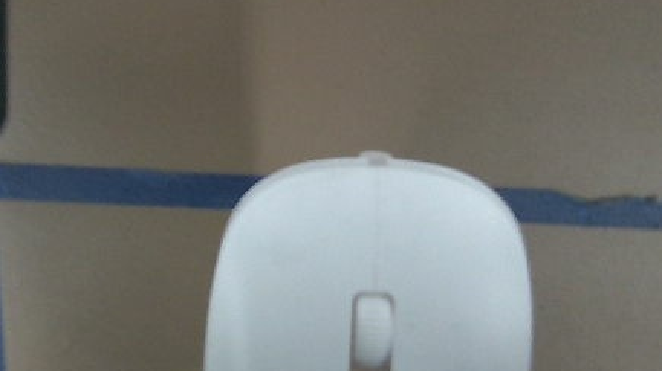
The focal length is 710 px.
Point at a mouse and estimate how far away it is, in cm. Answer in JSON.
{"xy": [369, 344], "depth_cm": 13.4}
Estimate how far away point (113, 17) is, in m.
0.177
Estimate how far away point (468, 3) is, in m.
0.181
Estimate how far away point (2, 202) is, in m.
0.189
